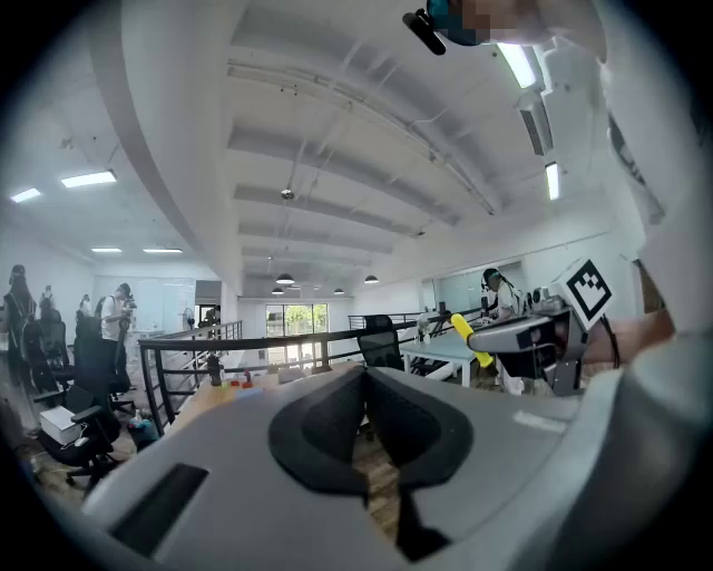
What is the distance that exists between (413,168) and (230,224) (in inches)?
166.50

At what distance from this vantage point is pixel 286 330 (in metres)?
5.891

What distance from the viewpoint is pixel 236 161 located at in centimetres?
221.6

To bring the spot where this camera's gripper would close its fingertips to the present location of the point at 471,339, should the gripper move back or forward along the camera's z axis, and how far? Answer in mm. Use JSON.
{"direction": "forward", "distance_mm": 79}

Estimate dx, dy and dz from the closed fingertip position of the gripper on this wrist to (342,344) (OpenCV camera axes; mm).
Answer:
(-586, 2339, 6218)

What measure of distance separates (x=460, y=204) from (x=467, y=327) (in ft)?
16.230

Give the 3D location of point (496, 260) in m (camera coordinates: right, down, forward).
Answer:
(3.639, -0.590, 3.655)

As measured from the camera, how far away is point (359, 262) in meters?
6.790

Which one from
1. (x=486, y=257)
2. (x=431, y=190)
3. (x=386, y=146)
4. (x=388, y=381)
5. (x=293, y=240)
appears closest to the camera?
(x=388, y=381)

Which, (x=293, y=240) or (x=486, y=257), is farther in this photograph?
(x=293, y=240)

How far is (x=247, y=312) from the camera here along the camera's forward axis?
595.6cm

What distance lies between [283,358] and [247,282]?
3.755 meters

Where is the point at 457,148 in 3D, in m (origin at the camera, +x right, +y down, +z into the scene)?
(1.598, -2.147, 2.027)

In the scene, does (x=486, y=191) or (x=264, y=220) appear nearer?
(x=486, y=191)

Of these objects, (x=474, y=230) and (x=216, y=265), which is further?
(x=474, y=230)

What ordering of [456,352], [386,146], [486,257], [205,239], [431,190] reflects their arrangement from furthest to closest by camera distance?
[486,257] → [431,190] → [386,146] → [205,239] → [456,352]

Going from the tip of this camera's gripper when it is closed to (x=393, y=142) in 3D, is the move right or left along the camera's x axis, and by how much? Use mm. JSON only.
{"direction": "right", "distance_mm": 573}

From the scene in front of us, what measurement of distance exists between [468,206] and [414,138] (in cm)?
310.1

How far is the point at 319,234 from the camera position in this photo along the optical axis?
541.9 centimetres

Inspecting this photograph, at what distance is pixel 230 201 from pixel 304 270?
3936 mm

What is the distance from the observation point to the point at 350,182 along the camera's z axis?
3.232m

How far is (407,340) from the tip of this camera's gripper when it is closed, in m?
2.080

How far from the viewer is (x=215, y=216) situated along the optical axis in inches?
88.98

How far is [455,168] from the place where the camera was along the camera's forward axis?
7.422 ft

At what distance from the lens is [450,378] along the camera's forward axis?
7.494 ft

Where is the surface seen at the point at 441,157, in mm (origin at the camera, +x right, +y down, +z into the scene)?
(1283, -1907, 2053)

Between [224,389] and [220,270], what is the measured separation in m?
3.288
